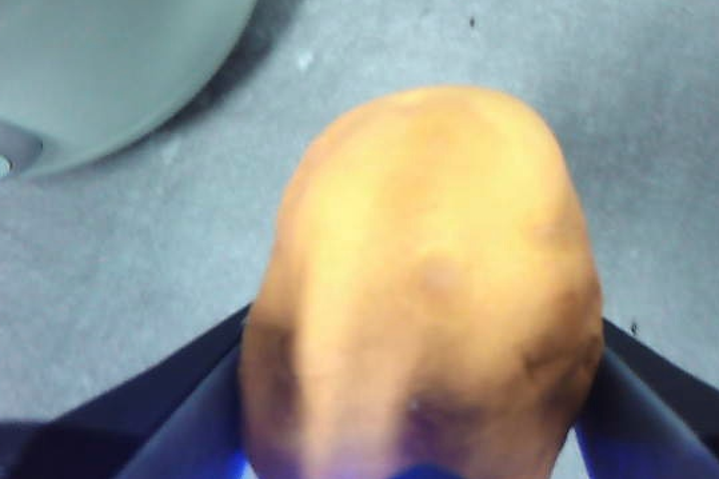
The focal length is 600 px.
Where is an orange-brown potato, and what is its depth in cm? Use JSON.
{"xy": [424, 324], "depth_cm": 7.9}
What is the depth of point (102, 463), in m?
0.069
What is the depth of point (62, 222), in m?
0.307
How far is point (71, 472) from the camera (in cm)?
6.3
